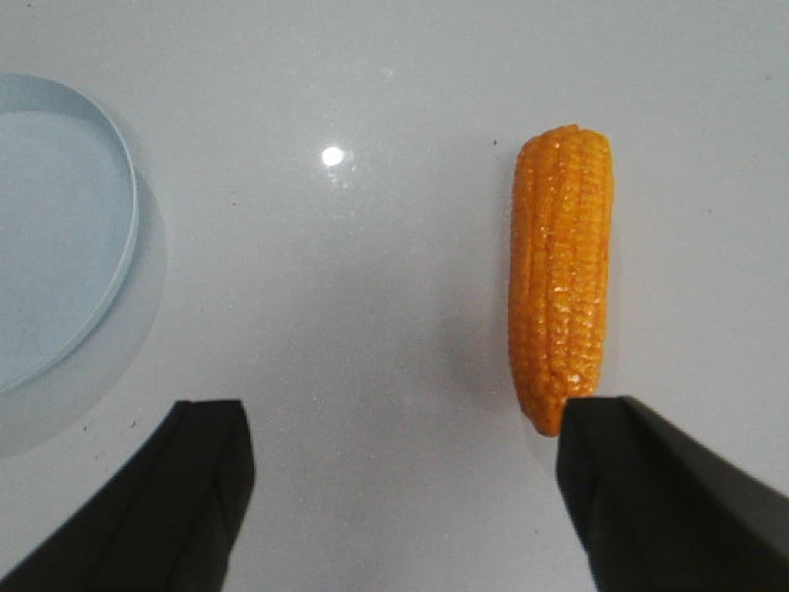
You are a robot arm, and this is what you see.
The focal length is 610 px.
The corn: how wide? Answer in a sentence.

The corn measures 4.0 cm across.

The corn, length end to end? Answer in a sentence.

In real life, the corn is about 13.4 cm long.

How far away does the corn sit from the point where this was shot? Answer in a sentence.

In this image, the depth of the corn is roughly 26.0 cm.

